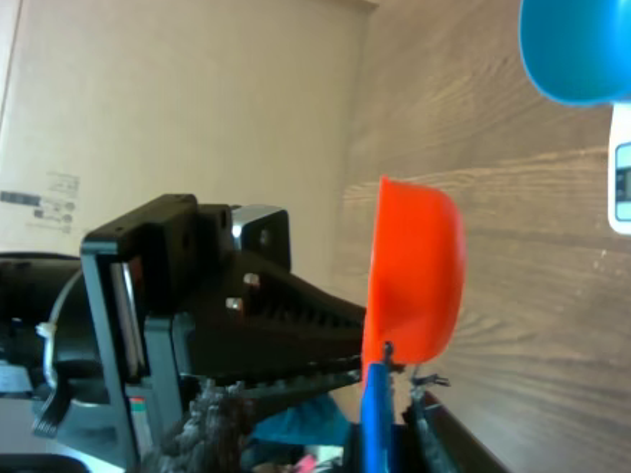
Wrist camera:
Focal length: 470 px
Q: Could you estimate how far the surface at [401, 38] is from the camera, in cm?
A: It's roughly 79.5 cm from the lens.
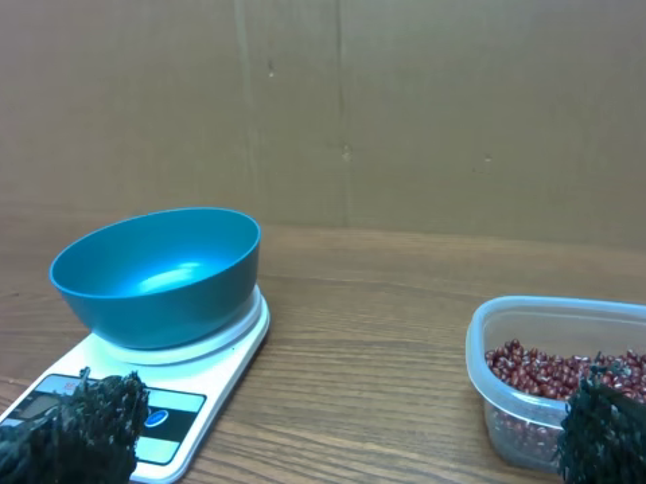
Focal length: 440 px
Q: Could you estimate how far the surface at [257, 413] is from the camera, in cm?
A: It's roughly 34.0 cm from the lens.
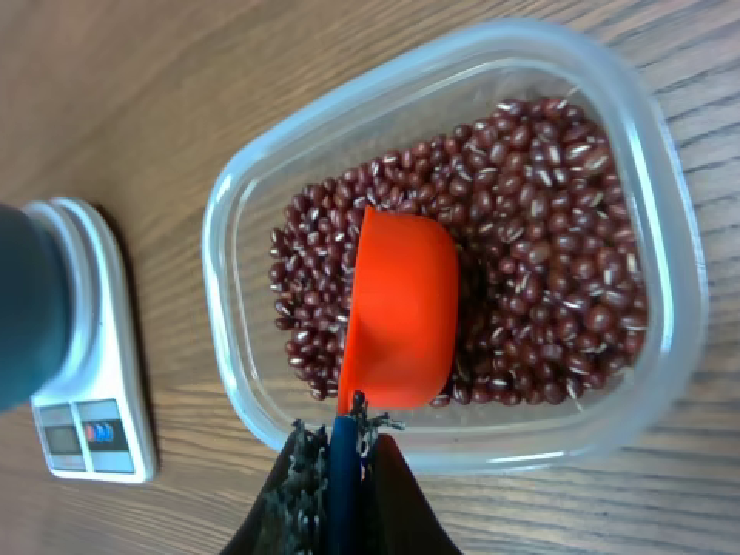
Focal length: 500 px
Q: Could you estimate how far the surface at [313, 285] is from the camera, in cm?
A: It's roughly 19.7 cm from the lens.
